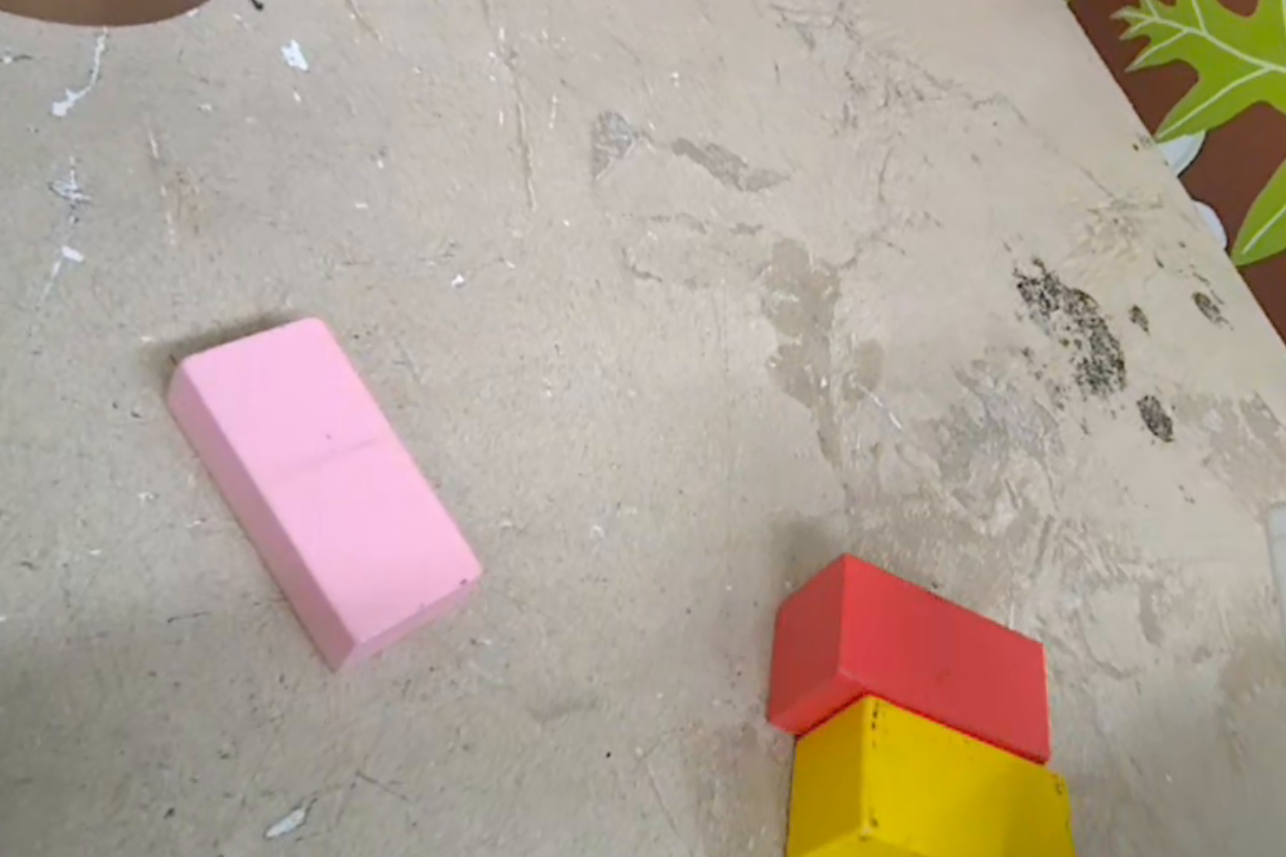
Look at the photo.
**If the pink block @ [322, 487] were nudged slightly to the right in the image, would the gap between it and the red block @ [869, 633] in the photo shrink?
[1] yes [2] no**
1

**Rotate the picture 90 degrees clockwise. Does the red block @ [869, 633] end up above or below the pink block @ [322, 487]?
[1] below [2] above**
1

